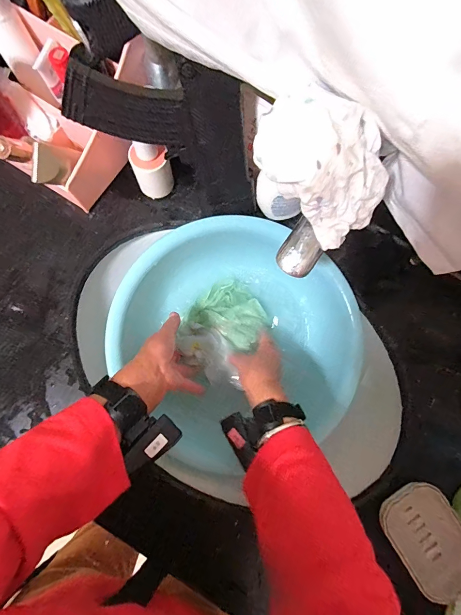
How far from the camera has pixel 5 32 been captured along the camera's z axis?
39.8cm

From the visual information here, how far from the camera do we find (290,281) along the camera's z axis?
21.76 inches

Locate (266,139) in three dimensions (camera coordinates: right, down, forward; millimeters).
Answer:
(30, -142, 278)

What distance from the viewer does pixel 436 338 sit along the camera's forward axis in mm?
454

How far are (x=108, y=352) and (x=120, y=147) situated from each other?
0.284m

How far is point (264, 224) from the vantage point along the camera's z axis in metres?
0.508

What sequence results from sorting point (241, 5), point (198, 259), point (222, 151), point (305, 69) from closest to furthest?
point (241, 5) → point (305, 69) → point (222, 151) → point (198, 259)

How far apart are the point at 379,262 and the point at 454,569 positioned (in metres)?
0.385

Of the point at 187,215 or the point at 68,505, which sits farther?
the point at 187,215

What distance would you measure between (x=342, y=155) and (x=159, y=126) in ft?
0.667

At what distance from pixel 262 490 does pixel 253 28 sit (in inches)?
16.78

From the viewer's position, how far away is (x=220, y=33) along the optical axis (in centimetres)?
26.7

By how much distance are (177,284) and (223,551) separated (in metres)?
0.366

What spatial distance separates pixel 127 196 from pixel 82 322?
8.08 inches

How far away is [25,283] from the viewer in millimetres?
460

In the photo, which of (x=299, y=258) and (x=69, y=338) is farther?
(x=69, y=338)

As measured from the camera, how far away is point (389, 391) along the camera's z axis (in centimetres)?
46.0

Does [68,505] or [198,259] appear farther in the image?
[198,259]

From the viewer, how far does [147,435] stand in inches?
13.70

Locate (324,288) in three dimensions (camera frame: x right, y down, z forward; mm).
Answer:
(152, -31, 533)

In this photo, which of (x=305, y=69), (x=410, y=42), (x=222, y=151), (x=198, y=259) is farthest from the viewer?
(x=198, y=259)

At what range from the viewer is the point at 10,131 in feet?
1.407

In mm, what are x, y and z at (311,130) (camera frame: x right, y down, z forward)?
(65, -142, 263)
